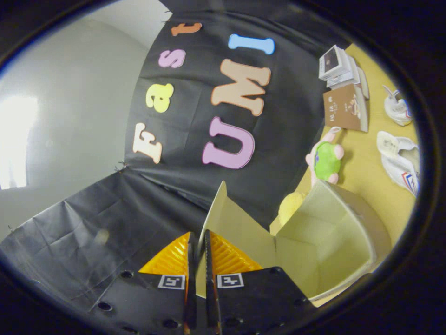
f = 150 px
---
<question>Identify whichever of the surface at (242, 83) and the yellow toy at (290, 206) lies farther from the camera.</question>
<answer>surface at (242, 83)</answer>
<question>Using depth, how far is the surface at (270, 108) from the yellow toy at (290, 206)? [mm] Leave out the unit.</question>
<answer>616</answer>
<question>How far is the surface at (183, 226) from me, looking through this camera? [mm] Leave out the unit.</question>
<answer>830</answer>
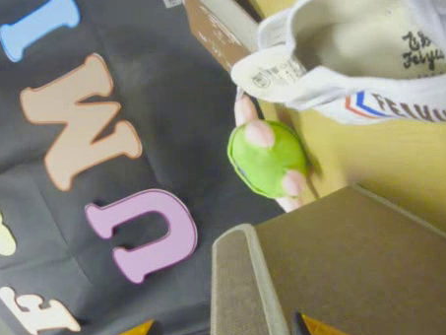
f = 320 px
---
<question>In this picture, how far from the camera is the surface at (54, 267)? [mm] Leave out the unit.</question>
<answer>989</answer>
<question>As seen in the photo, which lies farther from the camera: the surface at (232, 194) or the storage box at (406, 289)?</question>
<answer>surface at (232, 194)</answer>
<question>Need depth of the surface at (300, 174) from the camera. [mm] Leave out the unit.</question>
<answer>451</answer>
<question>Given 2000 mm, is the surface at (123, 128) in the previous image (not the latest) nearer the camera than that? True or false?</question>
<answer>True</answer>
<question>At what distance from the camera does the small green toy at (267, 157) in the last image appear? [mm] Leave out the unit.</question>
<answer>467</answer>
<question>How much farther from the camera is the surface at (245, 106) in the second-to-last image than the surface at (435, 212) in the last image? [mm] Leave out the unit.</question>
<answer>621</answer>
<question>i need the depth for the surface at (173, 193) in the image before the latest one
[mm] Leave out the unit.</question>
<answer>1067</answer>
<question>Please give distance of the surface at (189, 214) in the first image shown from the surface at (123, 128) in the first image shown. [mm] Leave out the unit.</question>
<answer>1023</answer>
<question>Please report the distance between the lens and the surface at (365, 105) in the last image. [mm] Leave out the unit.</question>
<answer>165</answer>
